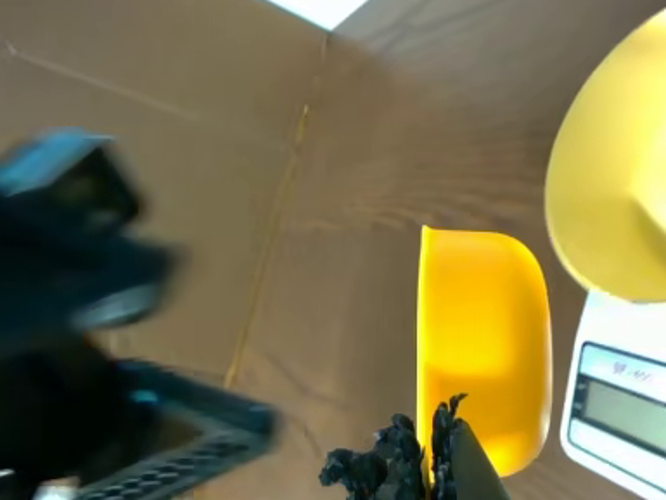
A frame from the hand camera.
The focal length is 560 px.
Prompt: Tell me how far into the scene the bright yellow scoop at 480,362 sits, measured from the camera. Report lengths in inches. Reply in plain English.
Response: In this image, the depth of the bright yellow scoop at 480,362 is roughly 4.3 inches.

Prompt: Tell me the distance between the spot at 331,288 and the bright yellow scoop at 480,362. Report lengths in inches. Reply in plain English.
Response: Measured point to point, the spot at 331,288 and the bright yellow scoop at 480,362 are 21.9 inches apart.

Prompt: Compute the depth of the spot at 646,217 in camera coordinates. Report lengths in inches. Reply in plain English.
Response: The spot at 646,217 sits 9.3 inches from the camera.

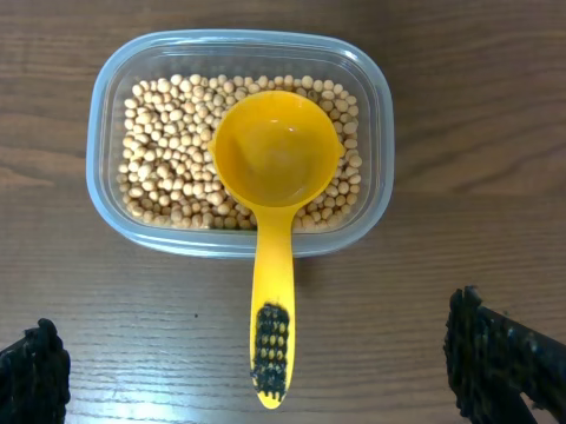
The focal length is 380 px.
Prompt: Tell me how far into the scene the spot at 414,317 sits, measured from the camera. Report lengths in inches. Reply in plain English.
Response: In this image, the depth of the spot at 414,317 is roughly 10.8 inches.

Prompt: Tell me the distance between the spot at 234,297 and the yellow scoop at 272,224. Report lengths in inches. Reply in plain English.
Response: Measured point to point, the spot at 234,297 and the yellow scoop at 272,224 are 3.7 inches apart.

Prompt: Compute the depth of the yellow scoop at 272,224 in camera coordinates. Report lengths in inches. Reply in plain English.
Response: The yellow scoop at 272,224 sits 7.4 inches from the camera.

